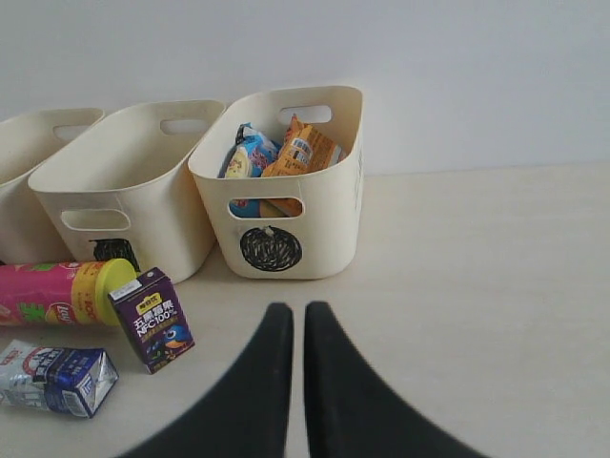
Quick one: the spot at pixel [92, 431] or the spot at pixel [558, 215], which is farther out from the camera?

the spot at pixel [558, 215]

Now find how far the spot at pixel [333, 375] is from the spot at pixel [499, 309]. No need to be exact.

42 cm

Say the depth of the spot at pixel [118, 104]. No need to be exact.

70 cm

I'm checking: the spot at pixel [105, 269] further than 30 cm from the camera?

yep

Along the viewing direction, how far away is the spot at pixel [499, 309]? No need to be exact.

45 cm

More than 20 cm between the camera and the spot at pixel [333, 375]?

nope

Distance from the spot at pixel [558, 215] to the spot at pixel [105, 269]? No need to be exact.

52 cm

